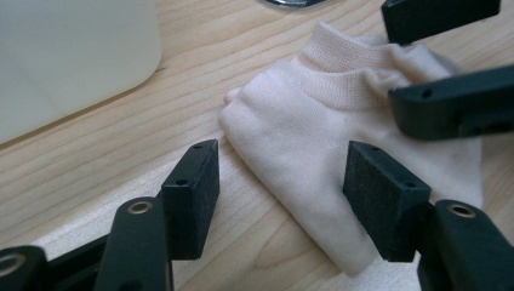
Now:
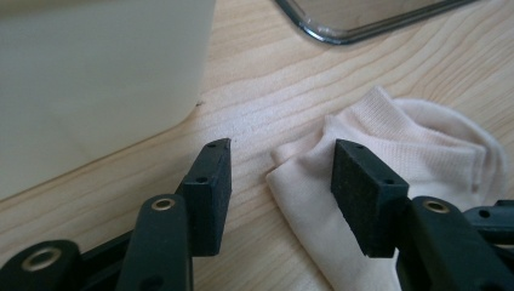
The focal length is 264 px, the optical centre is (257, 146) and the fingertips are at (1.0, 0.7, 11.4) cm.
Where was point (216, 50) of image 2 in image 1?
[180, 24]
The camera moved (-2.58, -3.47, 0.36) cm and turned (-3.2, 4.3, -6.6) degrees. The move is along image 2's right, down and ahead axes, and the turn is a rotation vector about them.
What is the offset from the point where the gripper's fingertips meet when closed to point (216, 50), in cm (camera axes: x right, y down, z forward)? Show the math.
In image 1: (180, 24)
Lens distortion: small
Without the rotation = (180, 24) rotated by (3.2, -4.3, 6.6) degrees = (172, -7)
Disparity in y = -7 - 50 = -57 px
Pixels from centre = -7 - 146 = -153 px
Depth = (focal length · move down - pixels from centre · move ahead) / disparity = (264 · (-3.47) - (-153) · 0.36) / (-57) = (-916.08 - (-55.08)) / (-57) = -861 / (-57) = 15.1 cm
Right of the camera = (x - centre x) · depth / focal length = (216 - 257) · 15.1 / 264 = -2.3 cm
Down from the camera = (y - centre y) · depth / focal length = (50 - 146) · 15.1 / 264 = -5.5 cm
From the fingertips = (right, down, depth) - fingertips = (-2.3, -5.5, 15.1) - (1.0, 0.7, 11.4) = (-3.3, -6.2, 3.7) cm
Between the fingers? no
